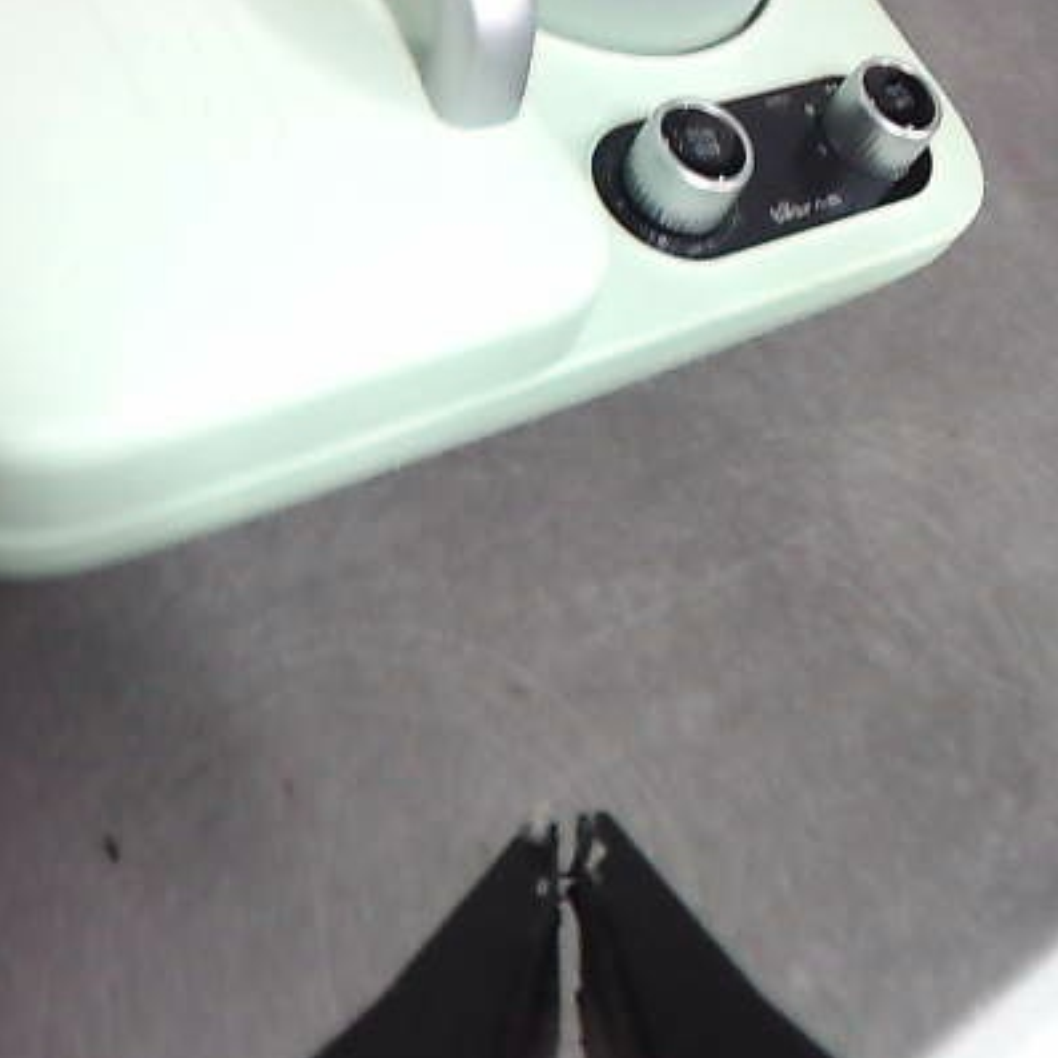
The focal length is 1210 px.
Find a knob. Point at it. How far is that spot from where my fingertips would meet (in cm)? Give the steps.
Where the fingertips would meet: at (578, 856), depth ≈ 12.3 cm
Knob: at (694, 158), depth ≈ 34.2 cm
Forward = object depth - fingertip depth = 34.2 - 12.3 = 21.9 cm
Right of the fingertips ≈ 3.4 cm
Down from the fingertips ≈ -14.5 cm
Total distance = √(forward² + right² + down²) = √(21.9² + 3.4² + (-14.5)²) = 26.5 cm
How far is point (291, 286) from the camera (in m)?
0.266
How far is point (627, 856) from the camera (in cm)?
10.7
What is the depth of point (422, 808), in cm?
31.5
